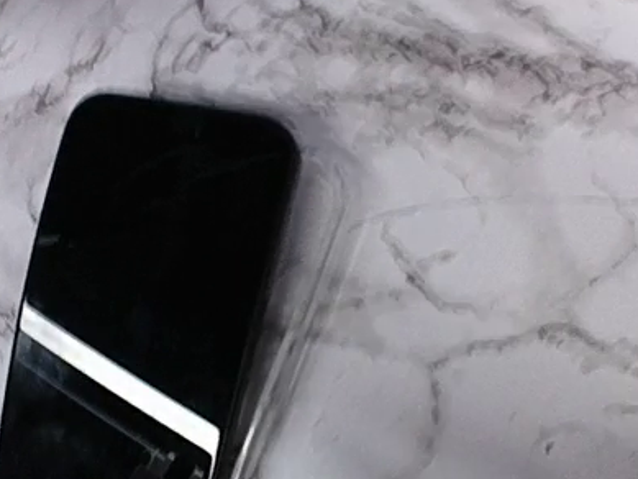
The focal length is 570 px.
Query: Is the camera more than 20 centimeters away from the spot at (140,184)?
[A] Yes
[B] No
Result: B
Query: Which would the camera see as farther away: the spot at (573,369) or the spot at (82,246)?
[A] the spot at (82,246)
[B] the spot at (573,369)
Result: A
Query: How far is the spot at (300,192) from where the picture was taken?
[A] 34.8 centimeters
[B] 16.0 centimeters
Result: B
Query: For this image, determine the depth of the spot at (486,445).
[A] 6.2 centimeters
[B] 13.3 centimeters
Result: B
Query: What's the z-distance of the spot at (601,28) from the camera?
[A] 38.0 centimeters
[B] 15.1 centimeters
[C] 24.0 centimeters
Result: B
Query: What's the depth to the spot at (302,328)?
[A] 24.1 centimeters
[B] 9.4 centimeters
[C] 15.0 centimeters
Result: C
